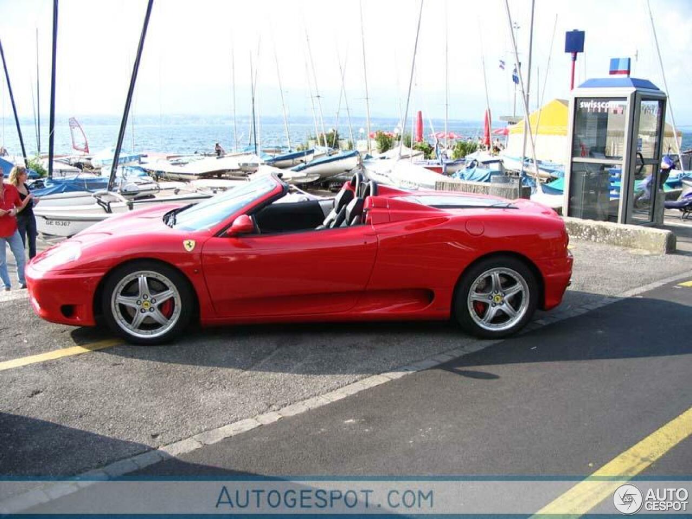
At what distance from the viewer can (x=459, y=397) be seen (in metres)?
4.25

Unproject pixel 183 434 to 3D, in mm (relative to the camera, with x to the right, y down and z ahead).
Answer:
(-889, 956, 3707)

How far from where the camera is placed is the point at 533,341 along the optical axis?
17.6 ft

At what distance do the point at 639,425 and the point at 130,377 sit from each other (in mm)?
3152

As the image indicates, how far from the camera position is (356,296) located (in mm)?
5262

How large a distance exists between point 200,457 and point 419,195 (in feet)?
10.6

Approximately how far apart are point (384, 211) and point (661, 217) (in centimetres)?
780

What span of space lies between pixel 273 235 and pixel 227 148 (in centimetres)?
6634

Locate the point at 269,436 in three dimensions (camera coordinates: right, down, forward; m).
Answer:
(-0.42, 0.96, 3.70)

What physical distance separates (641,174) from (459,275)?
667 cm

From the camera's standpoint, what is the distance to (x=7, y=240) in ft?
25.9

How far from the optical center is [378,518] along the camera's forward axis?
2971mm

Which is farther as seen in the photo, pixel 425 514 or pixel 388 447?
pixel 388 447

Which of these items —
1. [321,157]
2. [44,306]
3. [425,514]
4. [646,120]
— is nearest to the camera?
[425,514]

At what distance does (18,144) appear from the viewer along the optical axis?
7062cm

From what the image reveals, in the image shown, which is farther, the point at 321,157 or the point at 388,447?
the point at 321,157

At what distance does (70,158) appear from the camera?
35.3m

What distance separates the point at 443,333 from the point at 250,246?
172 centimetres

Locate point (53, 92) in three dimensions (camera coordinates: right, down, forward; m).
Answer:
(-6.09, -3.48, 14.17)

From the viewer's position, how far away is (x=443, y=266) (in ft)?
17.3

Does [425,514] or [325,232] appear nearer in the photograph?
[425,514]

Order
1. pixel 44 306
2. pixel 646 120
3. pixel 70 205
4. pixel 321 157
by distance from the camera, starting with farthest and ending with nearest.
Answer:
pixel 321 157, pixel 70 205, pixel 646 120, pixel 44 306

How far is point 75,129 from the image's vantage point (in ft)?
130
